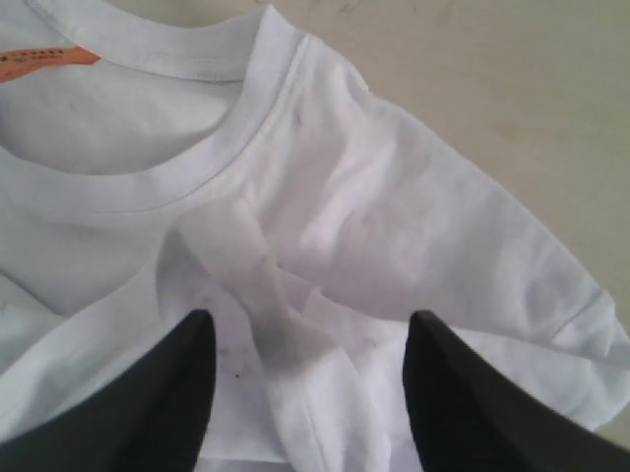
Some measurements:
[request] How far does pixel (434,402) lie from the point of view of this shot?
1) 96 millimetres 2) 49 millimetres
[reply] 1)
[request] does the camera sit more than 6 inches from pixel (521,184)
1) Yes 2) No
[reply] 1)
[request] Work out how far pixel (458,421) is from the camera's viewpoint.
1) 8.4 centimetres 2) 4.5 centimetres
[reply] 1)
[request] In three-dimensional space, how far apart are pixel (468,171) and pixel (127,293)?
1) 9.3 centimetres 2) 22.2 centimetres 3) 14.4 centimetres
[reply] 3)
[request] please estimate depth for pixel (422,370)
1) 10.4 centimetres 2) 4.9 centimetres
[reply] 1)
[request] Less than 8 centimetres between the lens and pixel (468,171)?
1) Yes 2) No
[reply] 2)
